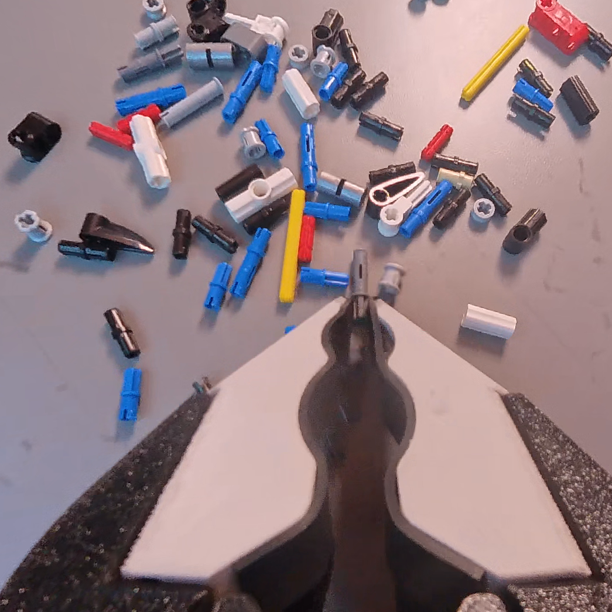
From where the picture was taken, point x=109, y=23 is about 19.9cm away.
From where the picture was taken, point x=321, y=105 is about 18.1cm away.
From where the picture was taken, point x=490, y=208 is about 15.8cm away.
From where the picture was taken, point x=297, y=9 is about 19.6cm away.
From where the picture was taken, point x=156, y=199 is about 17.4cm away.
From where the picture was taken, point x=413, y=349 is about 10.8cm away.
